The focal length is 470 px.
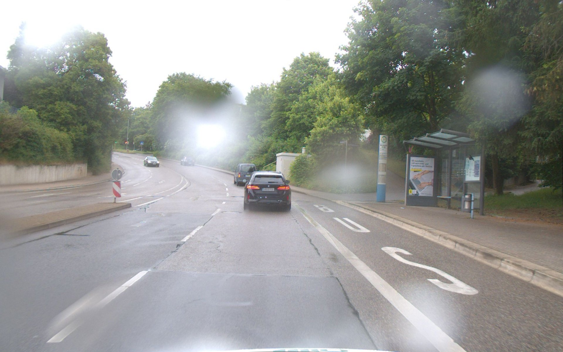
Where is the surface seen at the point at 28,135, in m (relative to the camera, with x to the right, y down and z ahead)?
(-17.62, -2.45, 32.40)

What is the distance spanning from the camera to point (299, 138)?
58784mm

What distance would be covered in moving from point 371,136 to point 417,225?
182 feet

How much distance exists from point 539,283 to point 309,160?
36624 mm

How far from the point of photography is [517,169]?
47.8 metres

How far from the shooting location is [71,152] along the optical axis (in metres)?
40.1

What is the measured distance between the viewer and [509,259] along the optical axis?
8150 mm

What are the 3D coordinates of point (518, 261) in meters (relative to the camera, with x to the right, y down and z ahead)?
(3.88, 1.40, 7.90)

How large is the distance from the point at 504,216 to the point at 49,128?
35012 millimetres

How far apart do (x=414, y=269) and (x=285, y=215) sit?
9826 millimetres

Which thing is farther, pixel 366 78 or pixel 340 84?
pixel 340 84

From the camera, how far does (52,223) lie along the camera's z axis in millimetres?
11917

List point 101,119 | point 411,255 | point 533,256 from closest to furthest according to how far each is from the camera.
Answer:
point 533,256 → point 411,255 → point 101,119

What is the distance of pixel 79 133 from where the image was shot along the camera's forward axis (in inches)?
1589

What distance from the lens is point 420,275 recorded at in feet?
24.3

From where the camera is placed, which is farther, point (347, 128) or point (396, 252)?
point (347, 128)

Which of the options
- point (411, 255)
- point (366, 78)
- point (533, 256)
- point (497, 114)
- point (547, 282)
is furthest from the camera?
point (366, 78)

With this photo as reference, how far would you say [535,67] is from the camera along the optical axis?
634 inches

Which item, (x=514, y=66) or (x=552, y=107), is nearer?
(x=552, y=107)

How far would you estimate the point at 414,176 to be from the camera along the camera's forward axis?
870 inches

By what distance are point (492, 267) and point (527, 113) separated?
8157 mm

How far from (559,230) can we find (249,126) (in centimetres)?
6703

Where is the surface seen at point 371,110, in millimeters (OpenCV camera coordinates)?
(4407, -3105, 24436)
